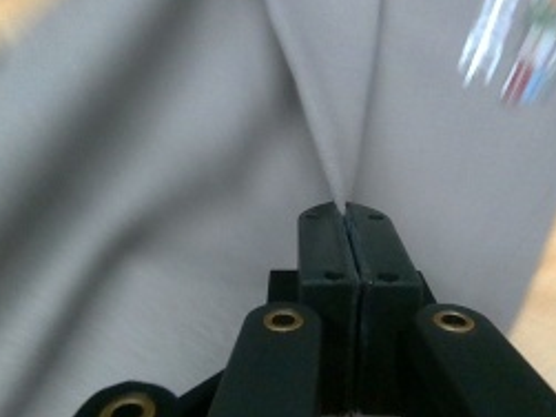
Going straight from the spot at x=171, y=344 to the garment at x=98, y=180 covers 2.5in.
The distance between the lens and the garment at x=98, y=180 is 6.1in.
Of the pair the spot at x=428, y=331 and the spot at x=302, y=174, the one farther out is the spot at x=302, y=174.
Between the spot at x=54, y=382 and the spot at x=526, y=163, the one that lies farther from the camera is the spot at x=526, y=163.
